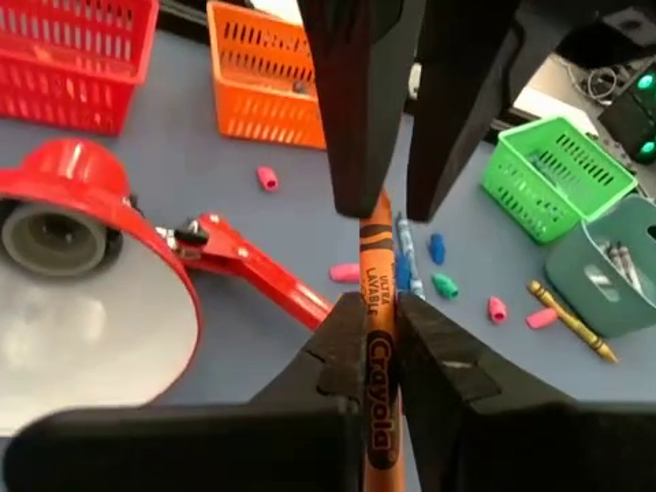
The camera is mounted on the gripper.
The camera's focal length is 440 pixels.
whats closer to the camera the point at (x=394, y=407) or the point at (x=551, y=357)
the point at (x=394, y=407)
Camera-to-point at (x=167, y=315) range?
around 19.7cm
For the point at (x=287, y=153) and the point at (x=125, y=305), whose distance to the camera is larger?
the point at (x=287, y=153)
